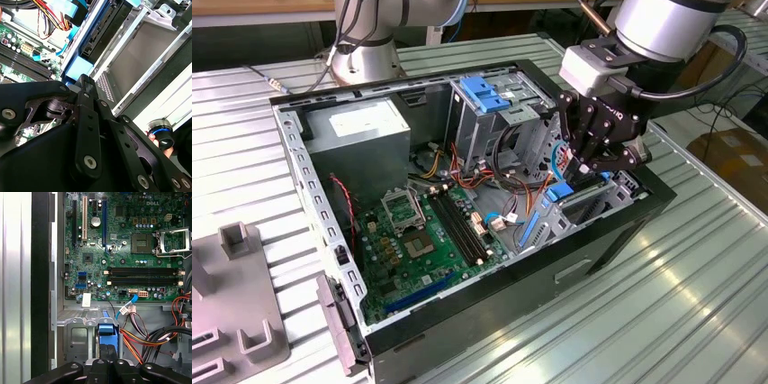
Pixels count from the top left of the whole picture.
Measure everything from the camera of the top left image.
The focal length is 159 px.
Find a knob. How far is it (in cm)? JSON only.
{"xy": [162, 134], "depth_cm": 38.9}
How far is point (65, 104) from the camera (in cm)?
11.3
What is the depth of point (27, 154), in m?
0.063
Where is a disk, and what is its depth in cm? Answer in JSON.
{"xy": [78, 68], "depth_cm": 17.8}
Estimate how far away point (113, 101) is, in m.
0.227
